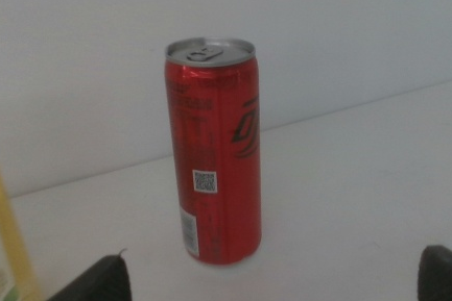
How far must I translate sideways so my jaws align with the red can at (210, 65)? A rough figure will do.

Left: 0.03 meters.

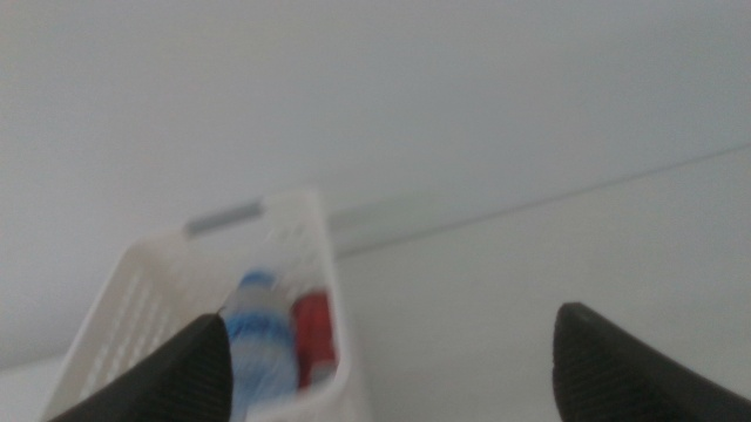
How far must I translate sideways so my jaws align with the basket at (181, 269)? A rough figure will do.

Left: 0.18 meters.

